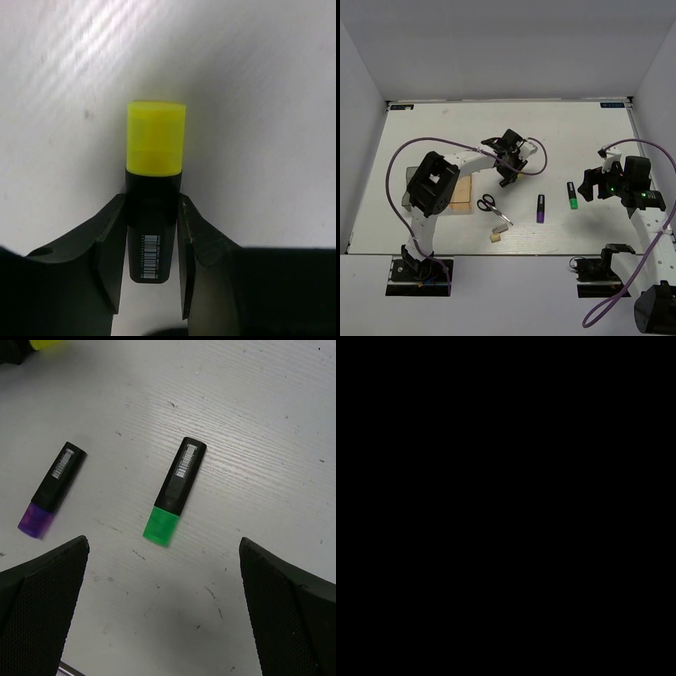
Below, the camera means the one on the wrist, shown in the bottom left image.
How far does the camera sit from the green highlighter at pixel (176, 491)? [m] Roughly 0.257 m
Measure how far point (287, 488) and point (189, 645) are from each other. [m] Roughly 0.179 m
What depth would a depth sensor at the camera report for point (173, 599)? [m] Roughly 0.271 m
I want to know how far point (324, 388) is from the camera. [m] Roughly 0.247 m
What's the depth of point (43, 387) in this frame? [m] Roughly 0.301 m
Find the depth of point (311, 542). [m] Roughly 0.248 m
